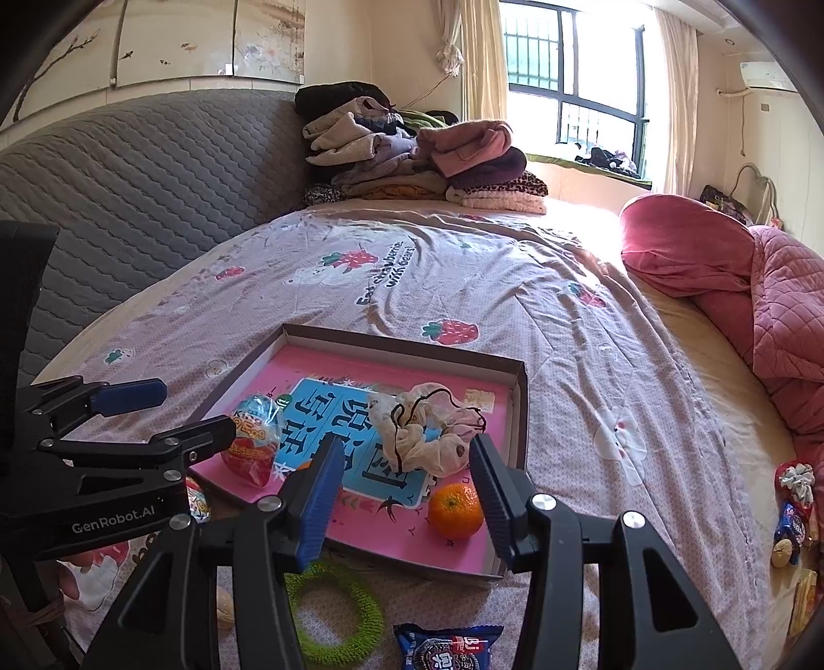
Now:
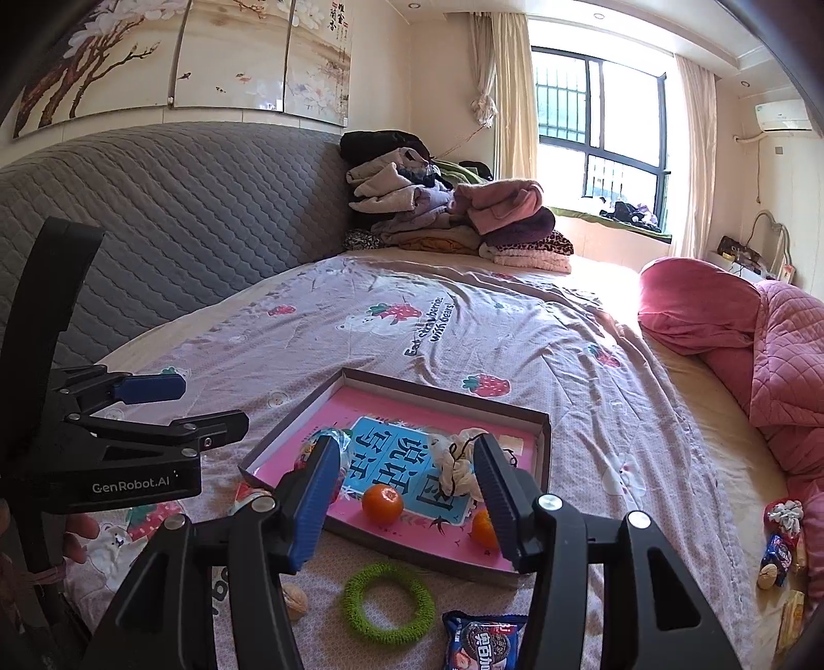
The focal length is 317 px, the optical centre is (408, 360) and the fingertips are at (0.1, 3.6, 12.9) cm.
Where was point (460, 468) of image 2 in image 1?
[409, 437]
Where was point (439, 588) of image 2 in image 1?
[389, 590]
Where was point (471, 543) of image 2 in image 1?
[429, 532]
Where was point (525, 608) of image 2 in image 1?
[501, 614]
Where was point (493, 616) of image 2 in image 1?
[457, 628]
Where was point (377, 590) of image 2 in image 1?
[314, 594]
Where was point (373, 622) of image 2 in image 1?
[312, 633]
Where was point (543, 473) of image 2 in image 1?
[520, 435]
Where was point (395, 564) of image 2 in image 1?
[332, 562]
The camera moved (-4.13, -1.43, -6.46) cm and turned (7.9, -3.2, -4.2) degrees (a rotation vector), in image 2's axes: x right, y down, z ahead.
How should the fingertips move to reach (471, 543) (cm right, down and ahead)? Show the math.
In image 1: (429, 532)
Lens distortion: too large to triangulate
Depth by eye ~ 25.2 cm
Right of the camera ~ 5.8 cm
Down from the camera ~ 16.8 cm
Offset = (right, down, depth) - fingertips = (5.8, 16.8, 25.2) - (0.1, 3.6, 12.9) = (5.7, 13.2, 12.3) cm
Would the fingertips close on that exact spot? no
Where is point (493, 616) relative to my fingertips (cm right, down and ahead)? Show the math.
In image 1: (457, 628)
Lens distortion: noticeable, but triangulation still works here
With the camera's turn undone = (457, 628) rotated by (-7.9, 3.2, 4.2) degrees = (459, 721)
Disparity in y = 721 - 616 = 105 px
Pixels from centre = 721 - 360 = 361 px
Depth = (focal length * move down - pixels from centre * move ahead) / disparity = (317 * (-1.43) - 361 * (-6.46)) / 105 = (-453.31 - (-2332.06)) / 105 = 1878.75 / 105 = 17.9 cm
Right of the camera ~ 6.6 cm
Down from the camera ~ 19.7 cm
Offset = (right, down, depth) - fingertips = (6.6, 19.7, 17.9) - (0.1, 3.6, 12.9) = (6.5, 16.1, 5.0) cm
Would the fingertips close on that exact spot? no
